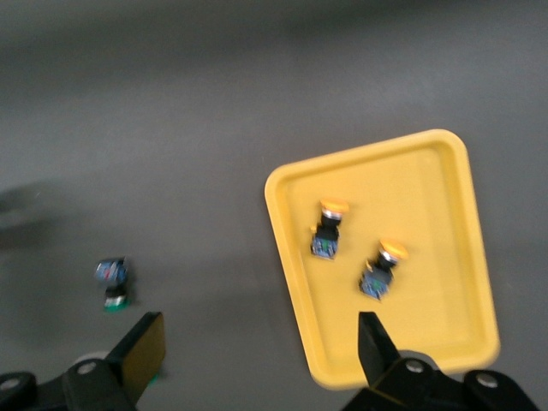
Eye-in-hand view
Is the point at column 326, row 107 set back farther from the camera than the point at column 157, row 303? Yes or no?

No.

Between the point at column 513, row 82 and the point at column 98, row 120, which is further from where the shot was taken?

The point at column 98, row 120.

the depth at the point at column 214, row 222? Roughly is fine.

Roughly 20 inches.

Where along the depth axis is the point at column 308, row 247, counting from the camera? Roughly is fine.

Roughly 19 inches.

How far from the camera would you say the point at column 249, row 118 is? Roughly is fine.

Roughly 19 inches.

Checking: how far is the point at column 249, row 118 from the point at column 157, row 303? Roughly is fine.

Roughly 13 inches.

